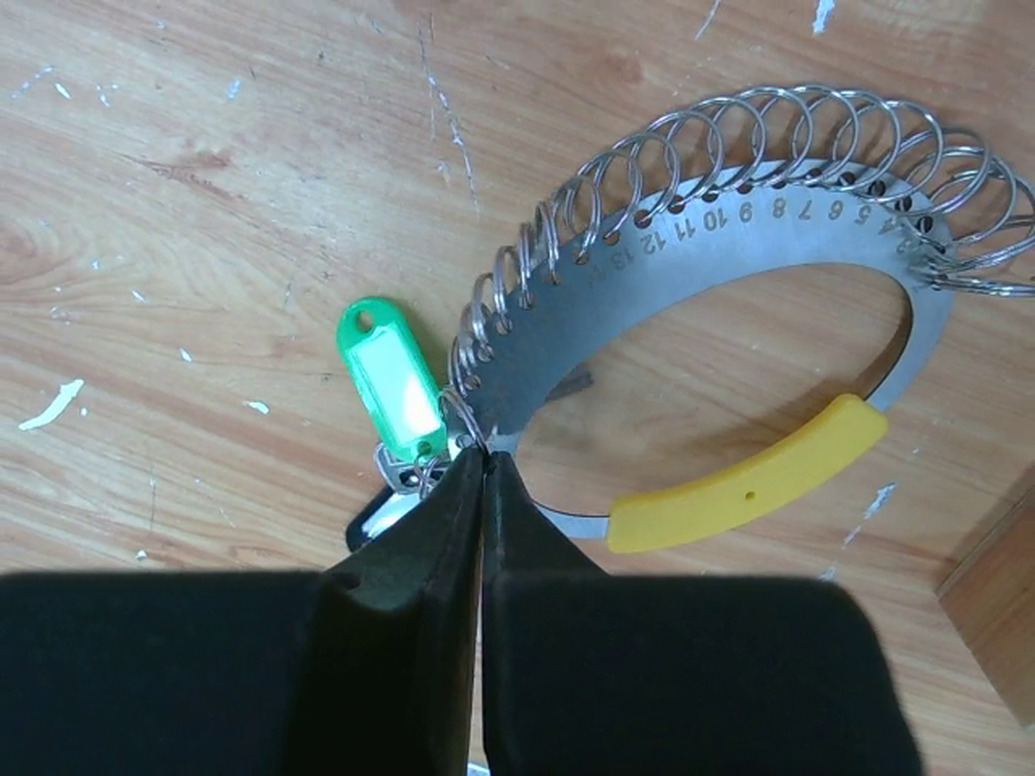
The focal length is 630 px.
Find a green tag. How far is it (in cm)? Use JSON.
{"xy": [379, 348], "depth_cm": 17.2}
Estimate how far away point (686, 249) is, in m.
0.151
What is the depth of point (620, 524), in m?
0.187
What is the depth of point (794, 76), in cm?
14.2
